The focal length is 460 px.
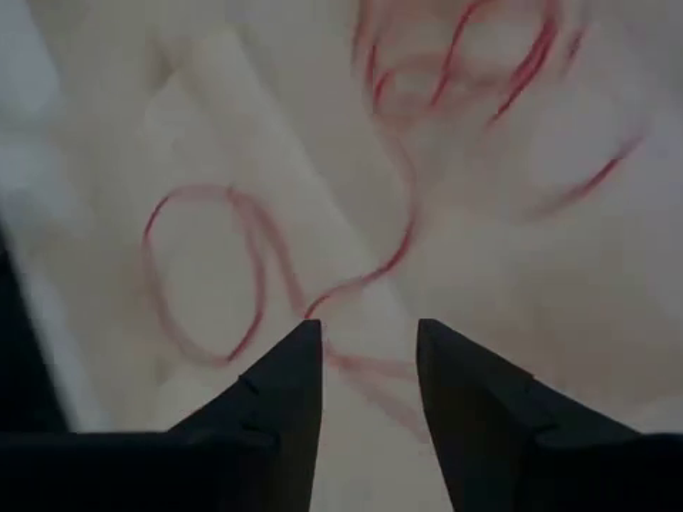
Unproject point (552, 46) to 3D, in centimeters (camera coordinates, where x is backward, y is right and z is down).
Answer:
(-18.7, 8.5, -8.4)

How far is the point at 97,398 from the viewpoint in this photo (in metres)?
0.30

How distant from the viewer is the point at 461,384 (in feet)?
0.26

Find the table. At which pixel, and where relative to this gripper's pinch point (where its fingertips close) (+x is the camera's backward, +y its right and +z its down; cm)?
(370,373), offset (-10.6, 0.5, 3.6)

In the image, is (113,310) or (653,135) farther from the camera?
(113,310)

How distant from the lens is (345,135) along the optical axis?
0.23 m

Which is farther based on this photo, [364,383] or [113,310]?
[113,310]

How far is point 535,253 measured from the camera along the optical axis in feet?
0.61

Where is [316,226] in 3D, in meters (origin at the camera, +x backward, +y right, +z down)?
(-0.231, -0.013, -0.014)

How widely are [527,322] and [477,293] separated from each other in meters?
0.02

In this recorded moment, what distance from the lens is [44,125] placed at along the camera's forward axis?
33.5 centimetres

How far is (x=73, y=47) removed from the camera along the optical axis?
323 mm

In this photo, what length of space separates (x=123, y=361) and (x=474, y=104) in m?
0.25

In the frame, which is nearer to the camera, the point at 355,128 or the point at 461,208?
the point at 461,208

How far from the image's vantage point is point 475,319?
0.643ft

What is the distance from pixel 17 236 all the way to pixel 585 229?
14.94 inches

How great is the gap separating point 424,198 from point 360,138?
0.04 metres

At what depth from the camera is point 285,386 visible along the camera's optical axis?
2.75 inches
